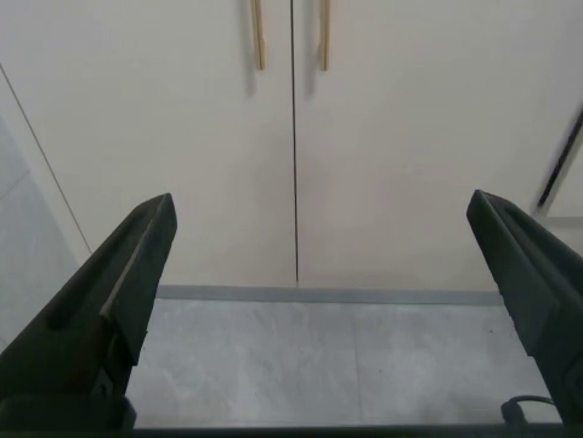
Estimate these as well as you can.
**How much distance lies between the point at [269, 132] and the shut cabinet doors at [394, 146], point to point?
A) 7.5 in
B) 2.0 in
C) 1.0 in
D) 3.9 in**
A

**Need the farther of the shut cabinet doors at [394, 146] and the point at [440, 66] from the camera.
A) the point at [440, 66]
B) the shut cabinet doors at [394, 146]**
B

**Tell me which of the point at [269, 132] and the point at [366, 410] is more distant from the lens.
A) the point at [269, 132]
B) the point at [366, 410]**
B

**Calculate the distance from the point at [440, 66] to the point at [366, 410].
A) 15.9 in
B) 35.0 in
C) 23.6 in**
C

**what depth is the point at [270, 71] at
A) 13.1 in
B) 21.0 in**
B

**Please tell me the depth of the point at [406, 24] as seen from the camera.
A) 12.7 in
B) 19.2 in**
B

**Estimate the distance from the camera to the point at [406, 191].
A) 11.9 in
B) 5.5 in
C) 2.6 in
D) 25.6 in**
D

